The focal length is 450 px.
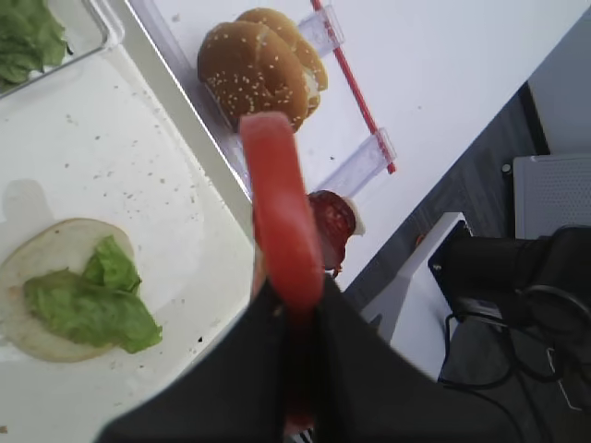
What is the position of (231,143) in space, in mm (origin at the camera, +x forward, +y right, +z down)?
(341, -49, -42)

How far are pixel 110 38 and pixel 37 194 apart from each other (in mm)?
113

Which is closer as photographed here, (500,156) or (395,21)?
(395,21)

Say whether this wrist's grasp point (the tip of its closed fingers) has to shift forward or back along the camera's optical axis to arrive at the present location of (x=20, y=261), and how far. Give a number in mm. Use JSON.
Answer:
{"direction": "forward", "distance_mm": 147}

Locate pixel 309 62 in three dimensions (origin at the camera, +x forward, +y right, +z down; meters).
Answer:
(0.312, 0.009, -0.095)

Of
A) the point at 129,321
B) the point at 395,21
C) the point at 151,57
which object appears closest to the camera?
the point at 129,321

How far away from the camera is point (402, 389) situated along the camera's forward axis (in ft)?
0.215

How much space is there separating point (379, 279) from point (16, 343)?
1.334 m

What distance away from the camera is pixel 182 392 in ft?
0.213

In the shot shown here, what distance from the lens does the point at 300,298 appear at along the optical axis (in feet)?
0.335

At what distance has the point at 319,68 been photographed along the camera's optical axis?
31.9 centimetres

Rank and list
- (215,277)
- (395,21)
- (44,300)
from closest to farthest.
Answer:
(44,300), (215,277), (395,21)

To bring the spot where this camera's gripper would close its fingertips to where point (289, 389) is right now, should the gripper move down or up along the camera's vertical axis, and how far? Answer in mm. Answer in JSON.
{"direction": "down", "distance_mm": 18}

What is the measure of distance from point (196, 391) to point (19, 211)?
264 millimetres

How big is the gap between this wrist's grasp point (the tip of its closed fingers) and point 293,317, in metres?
0.018

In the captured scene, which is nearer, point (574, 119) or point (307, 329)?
point (307, 329)

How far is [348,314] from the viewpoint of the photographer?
3.63 inches

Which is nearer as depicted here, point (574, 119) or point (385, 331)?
point (385, 331)

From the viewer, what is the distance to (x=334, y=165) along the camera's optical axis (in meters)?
0.440

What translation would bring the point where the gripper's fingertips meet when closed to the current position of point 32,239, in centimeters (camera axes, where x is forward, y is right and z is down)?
(15.6, -16.1, -0.4)

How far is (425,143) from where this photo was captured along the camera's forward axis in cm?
52.8

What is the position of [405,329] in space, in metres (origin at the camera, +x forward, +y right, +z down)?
(0.497, 0.120, 0.143)

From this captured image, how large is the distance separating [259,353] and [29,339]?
0.832ft

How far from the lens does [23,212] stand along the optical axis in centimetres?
27.9

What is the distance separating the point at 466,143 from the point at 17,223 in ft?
1.634

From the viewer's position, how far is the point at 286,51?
0.287 metres

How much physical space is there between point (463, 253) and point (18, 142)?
1.367 ft
